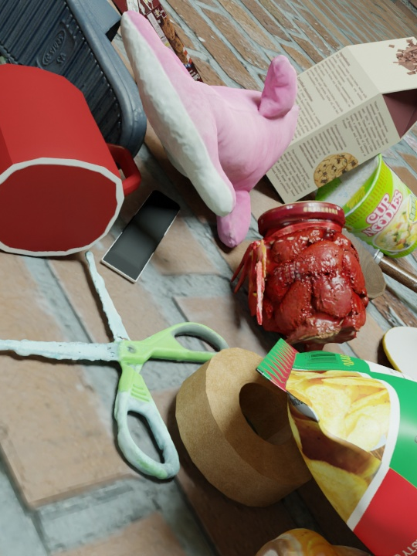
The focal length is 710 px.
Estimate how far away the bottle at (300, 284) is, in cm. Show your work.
Edge pixels: (309, 200), (308, 350)
Physical size ≈ 11.6 cm
Size in pixels = sqrt((309 - 308)^2 + (350 - 200)^2) = 150 px
Distance = focal length * physical size / size in pixels = 710 * 11.6 / 150 = 54.9 cm
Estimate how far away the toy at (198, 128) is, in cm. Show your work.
Edge pixels: (130, 9), (234, 247)
Physical size ≈ 21.5 cm
Size in pixels = sqrt((234 - 130)^2 + (247 - 9)^2) = 260 px
Distance = focal length * physical size / size in pixels = 710 * 21.5 / 260 = 58.7 cm
